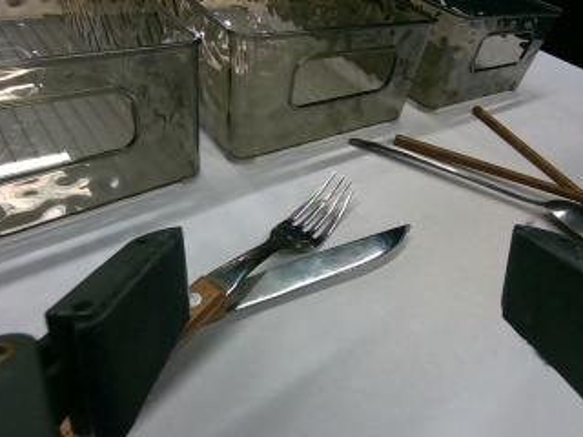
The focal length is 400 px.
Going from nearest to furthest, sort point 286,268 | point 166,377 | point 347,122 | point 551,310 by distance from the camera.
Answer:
point 551,310 < point 166,377 < point 286,268 < point 347,122

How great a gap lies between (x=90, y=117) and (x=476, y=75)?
0.299 metres

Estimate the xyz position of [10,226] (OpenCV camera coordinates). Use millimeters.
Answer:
(-120, 4, 175)

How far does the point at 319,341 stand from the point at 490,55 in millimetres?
292

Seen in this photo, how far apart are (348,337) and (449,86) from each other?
0.795 ft

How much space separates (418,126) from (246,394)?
24.3 cm

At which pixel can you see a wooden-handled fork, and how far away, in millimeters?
(312,213), 217 millimeters

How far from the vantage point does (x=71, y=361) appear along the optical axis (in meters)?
0.062

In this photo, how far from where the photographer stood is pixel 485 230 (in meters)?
0.226

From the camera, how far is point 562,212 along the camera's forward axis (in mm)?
241

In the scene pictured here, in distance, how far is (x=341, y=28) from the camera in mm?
215

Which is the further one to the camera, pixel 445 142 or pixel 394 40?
pixel 445 142

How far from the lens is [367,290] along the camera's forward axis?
184 mm

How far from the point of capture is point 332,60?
227 mm

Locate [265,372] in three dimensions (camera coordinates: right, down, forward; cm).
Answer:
(-1.0, 5.8, 15.0)

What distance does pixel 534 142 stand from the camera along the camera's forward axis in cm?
31.6

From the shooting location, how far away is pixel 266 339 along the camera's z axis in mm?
160

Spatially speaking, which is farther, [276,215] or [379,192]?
[379,192]

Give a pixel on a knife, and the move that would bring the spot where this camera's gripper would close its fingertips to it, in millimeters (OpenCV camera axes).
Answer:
[321,264], offset (-2, 15, 76)
